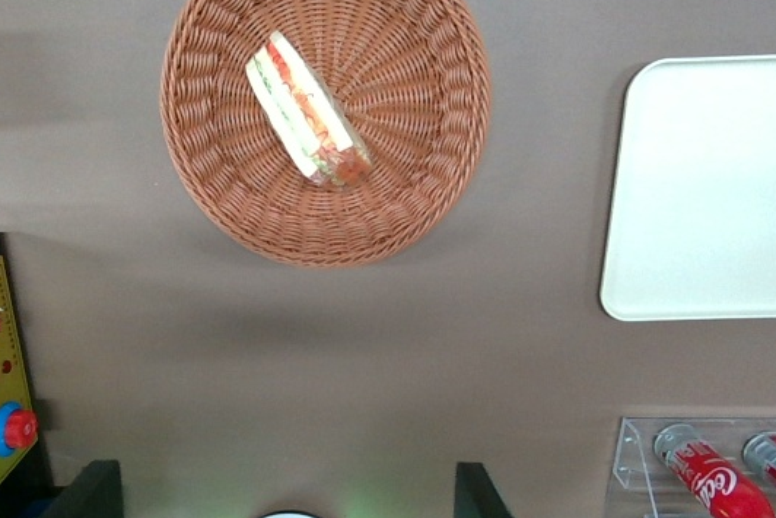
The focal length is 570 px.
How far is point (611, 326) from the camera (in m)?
0.626
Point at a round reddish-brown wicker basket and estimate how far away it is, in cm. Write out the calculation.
Position in the image: (404, 180)
Opposite edges: (159, 99), (490, 99)
Size in the image = 490 - 159 = 331 px
Physical size ≈ 29.3 cm
Depth = focal length × physical size / size in the image = 570 × 29.3 / 331 = 50.5 cm
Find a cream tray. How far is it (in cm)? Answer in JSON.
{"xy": [711, 196], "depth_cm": 57.3}
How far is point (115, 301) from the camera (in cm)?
62.9
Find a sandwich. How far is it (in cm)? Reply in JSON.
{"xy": [307, 113], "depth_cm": 46.0}
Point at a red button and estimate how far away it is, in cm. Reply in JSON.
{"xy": [21, 429], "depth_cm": 62.1}
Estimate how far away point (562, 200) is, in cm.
58.0
